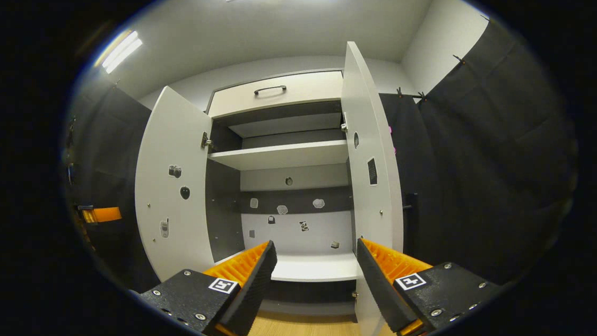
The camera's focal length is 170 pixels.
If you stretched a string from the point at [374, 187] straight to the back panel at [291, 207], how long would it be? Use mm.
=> Around 584 millimeters, point to point.
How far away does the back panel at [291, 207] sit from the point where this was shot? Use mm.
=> The depth is 778 millimeters.
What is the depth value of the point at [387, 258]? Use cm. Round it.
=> 10 centimeters from the camera.
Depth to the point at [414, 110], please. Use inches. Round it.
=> I'd say 43 inches.
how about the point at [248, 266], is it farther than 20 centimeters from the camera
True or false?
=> false
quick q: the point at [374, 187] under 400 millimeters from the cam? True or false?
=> true
